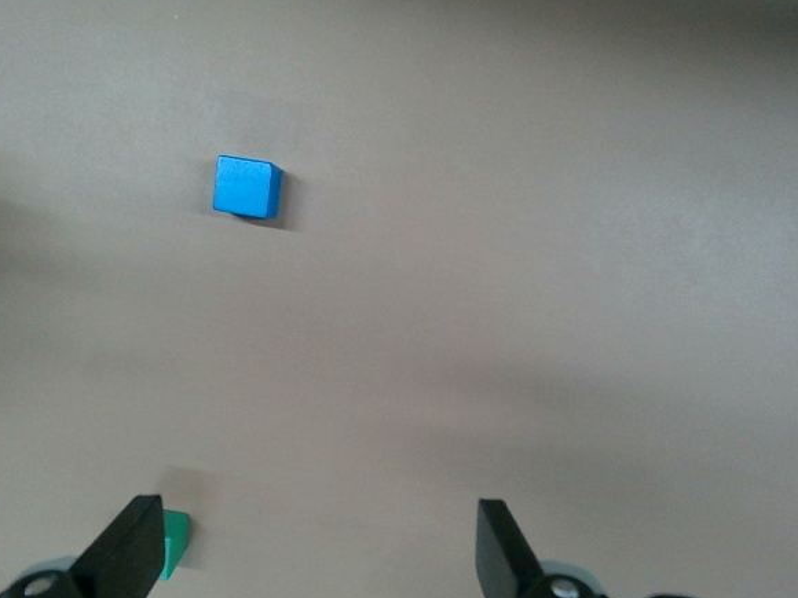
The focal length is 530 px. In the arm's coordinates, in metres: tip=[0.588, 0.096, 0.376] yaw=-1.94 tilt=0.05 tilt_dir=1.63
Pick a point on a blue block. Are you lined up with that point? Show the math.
Blue block: pixel (249, 184)
Where the gripper would land: (362, 326)
Gap right in the image: about -0.098 m
Gap up in the image: about 0.136 m
Image right, in the arm's axes = (cos(yaw), sin(yaw)) = (cos(-1.94), sin(-1.94)) = (-0.361, -0.933)
Image up, in the arm's axes = (-sin(yaw), cos(yaw)) = (0.933, -0.361)
Move = gap right * image right + gap up * image up = -0.098 * (-0.361, -0.933) + 0.136 * (0.933, -0.361) = (0.162, 0.042) m
Target = tip + move = (0.588, 0.096) + (0.162, 0.042) = (0.750, 0.138) m
Length of the move = sqrt(0.162^2 + 0.042^2) = 0.167 m
Lined up (within 0.02 m)? 0.167 >= 0.02, so no
